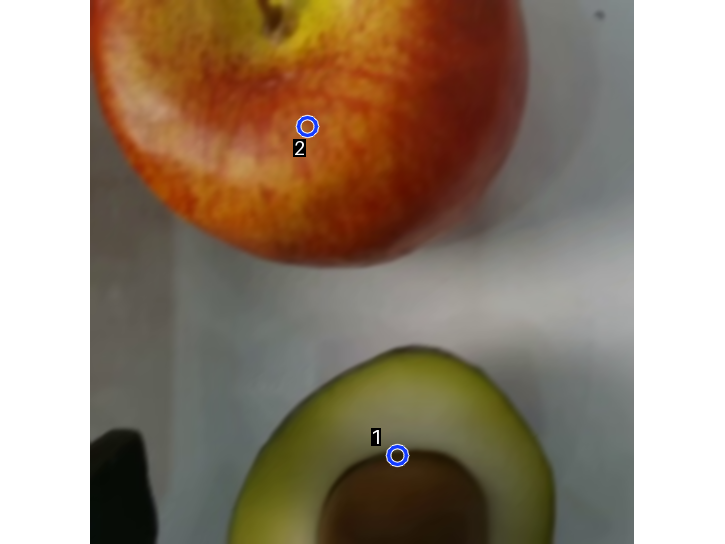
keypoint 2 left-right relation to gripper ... Left.
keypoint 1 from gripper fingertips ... 0.4 inches.
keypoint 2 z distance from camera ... 4.0 inches.
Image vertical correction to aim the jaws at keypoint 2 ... Up.
